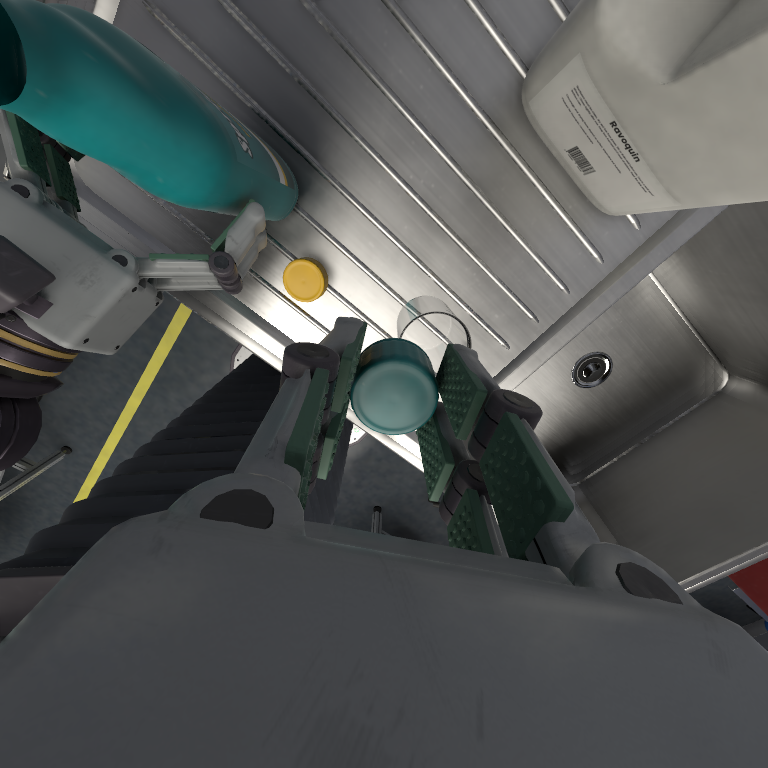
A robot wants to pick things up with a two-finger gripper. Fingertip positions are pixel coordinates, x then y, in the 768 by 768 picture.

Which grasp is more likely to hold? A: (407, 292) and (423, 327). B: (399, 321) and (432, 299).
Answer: A

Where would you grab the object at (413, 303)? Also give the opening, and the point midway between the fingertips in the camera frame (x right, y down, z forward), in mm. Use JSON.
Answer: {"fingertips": [[412, 289], [422, 328]], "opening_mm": 42, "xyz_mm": [35, -77, 312]}

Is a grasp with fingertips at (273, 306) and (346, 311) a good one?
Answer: No

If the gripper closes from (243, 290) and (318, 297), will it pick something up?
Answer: No

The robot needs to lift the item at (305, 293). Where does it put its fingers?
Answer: [[292, 250], [322, 306]]

